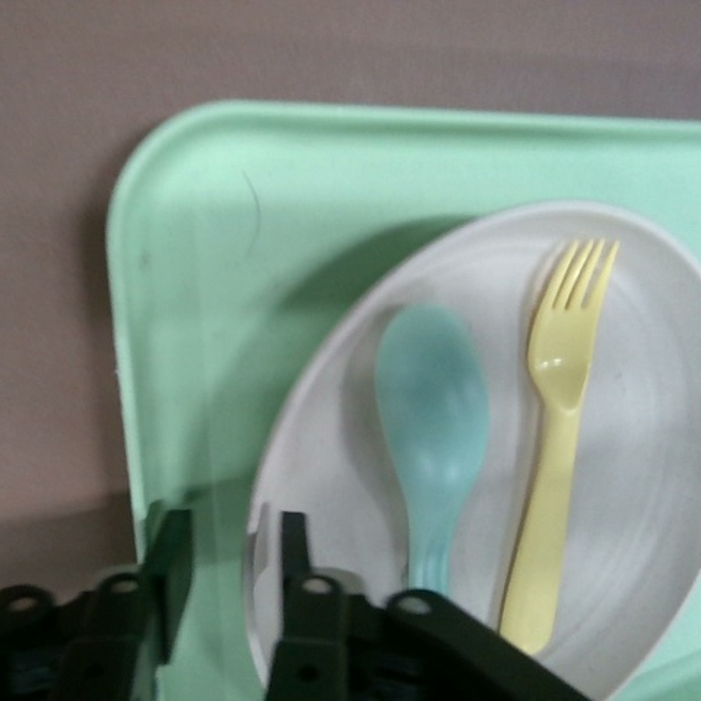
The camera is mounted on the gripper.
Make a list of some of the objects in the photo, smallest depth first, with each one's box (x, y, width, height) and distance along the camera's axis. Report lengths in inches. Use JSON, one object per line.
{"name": "teal plastic spoon", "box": [375, 305, 114, 291], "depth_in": 6.5}
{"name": "yellow plastic fork", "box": [499, 240, 120, 414], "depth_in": 6.9}

